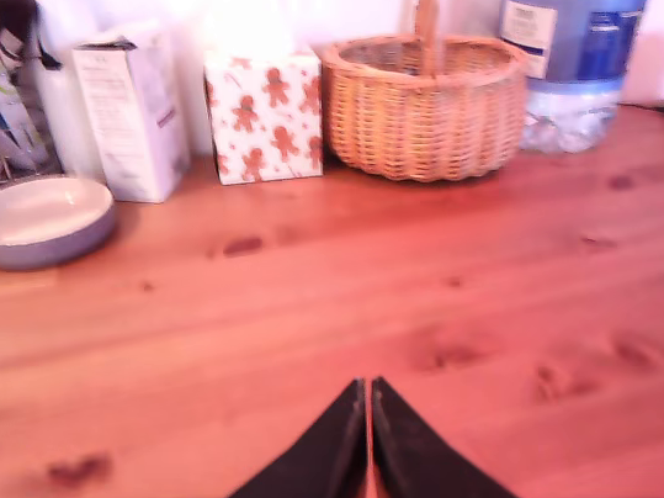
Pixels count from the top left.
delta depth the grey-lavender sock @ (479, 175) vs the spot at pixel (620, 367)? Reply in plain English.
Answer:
I can't spot any grey-lavender sock.
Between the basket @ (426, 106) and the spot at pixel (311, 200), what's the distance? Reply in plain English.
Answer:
Just about 146 mm.
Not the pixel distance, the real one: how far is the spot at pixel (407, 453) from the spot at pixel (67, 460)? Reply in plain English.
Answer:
Approximately 286 mm.
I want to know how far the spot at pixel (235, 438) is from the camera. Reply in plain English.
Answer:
About 324 mm from the camera.
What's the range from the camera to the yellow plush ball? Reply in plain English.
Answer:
I can't answer that: there isn't a yellow plush ball in the photo.
